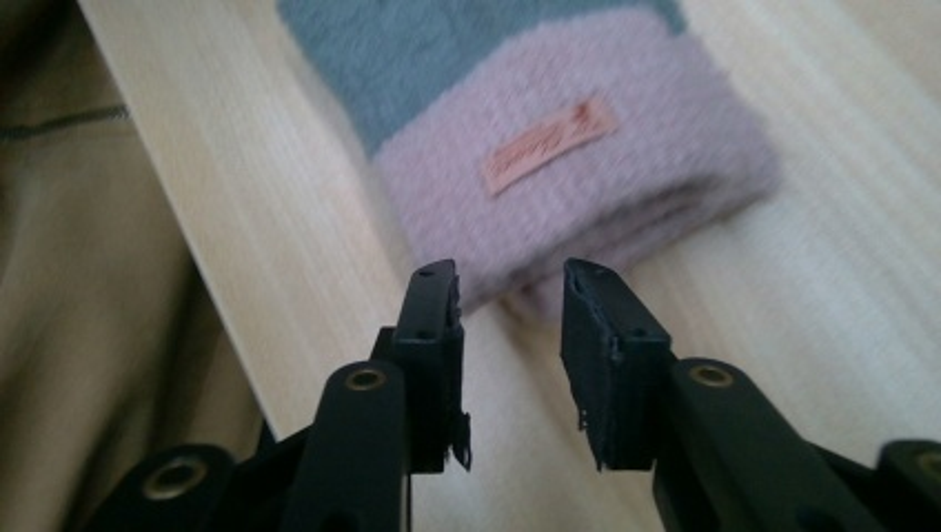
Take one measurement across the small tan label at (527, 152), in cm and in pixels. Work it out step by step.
Actual size ≈ 3.3 cm
Edges: (483, 177), (608, 108)
Apparent size = √((608 − 483)² + (177 − 108)²) = 143 px
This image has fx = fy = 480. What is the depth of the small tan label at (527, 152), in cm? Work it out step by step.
Distance from the camera = focal length × actual size / apparent size = 480 × 3.3 / 143 = 11.1 cm
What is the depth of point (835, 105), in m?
0.14
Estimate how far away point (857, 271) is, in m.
0.13
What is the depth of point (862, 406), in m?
0.13
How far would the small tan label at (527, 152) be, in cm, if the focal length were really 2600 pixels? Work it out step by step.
Distance from the camera = focal length × actual size / apparent size = 2600 × 3.3 / 143 = 60.0 cm
